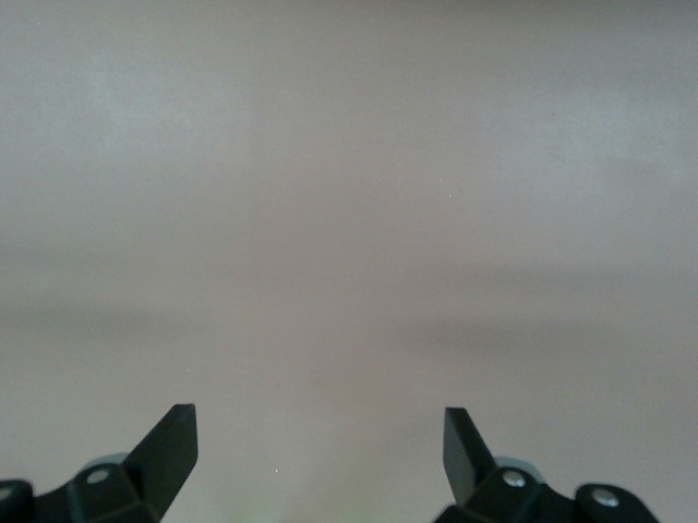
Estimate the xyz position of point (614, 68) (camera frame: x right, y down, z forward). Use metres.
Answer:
(0.333, -0.248, 0.529)

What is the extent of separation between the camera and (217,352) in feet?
1.940

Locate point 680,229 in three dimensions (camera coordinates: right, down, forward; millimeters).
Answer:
(448, -46, 571)

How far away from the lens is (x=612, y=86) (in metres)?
0.534

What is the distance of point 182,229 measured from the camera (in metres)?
0.558

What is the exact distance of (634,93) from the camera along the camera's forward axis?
0.536 meters

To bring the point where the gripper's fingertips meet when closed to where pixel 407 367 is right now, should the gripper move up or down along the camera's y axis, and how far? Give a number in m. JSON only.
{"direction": "down", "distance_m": 0.089}

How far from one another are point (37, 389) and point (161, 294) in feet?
0.770

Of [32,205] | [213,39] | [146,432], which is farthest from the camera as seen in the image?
[146,432]

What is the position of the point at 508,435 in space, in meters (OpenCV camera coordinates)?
(0.234, 0.257, 0.625)

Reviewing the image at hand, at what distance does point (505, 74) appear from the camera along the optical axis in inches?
20.81

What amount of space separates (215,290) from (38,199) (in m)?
0.255

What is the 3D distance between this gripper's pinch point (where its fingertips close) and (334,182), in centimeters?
42.1

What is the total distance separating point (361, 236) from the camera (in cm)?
56.5

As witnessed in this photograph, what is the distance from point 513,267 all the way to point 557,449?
0.295 m

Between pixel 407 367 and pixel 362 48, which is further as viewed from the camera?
pixel 407 367

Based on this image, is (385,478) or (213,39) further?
(385,478)

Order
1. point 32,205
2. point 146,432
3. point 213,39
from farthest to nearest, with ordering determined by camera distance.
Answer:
1. point 146,432
2. point 32,205
3. point 213,39

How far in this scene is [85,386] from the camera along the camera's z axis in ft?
1.959

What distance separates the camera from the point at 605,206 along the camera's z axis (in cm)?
56.3

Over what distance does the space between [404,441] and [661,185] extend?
1.654ft

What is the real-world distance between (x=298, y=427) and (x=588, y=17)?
0.667 meters

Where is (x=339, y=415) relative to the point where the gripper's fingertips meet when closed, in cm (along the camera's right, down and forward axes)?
(-0.7, 16.3, 45.0)

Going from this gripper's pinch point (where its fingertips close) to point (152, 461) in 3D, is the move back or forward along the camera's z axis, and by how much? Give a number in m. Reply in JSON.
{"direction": "back", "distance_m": 0.048}

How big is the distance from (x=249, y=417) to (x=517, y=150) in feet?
1.723

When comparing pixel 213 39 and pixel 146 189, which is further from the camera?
pixel 146 189

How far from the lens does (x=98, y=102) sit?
525 millimetres
